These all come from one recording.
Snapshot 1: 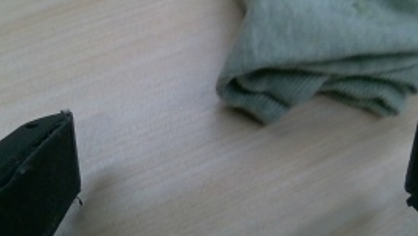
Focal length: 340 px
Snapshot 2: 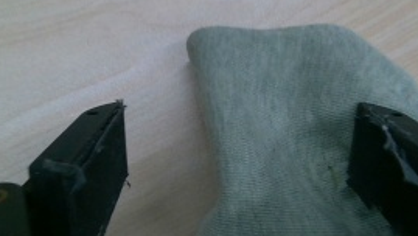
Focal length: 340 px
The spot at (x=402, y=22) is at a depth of 5.8 inches.
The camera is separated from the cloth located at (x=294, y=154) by 4.2 inches.
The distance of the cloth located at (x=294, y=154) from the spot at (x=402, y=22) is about 3.5 inches.
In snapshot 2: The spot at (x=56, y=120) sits 5.0 inches from the camera.
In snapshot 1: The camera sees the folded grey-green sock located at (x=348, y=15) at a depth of 3.9 inches.
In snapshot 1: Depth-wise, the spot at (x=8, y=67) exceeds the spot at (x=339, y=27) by 1.2 inches.
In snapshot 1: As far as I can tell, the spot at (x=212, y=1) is 5.5 inches from the camera.
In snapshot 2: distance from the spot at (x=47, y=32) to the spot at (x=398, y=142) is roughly 5.1 inches
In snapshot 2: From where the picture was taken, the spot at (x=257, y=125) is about 4.3 inches away.
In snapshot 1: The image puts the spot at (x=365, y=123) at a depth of 4.7 inches.
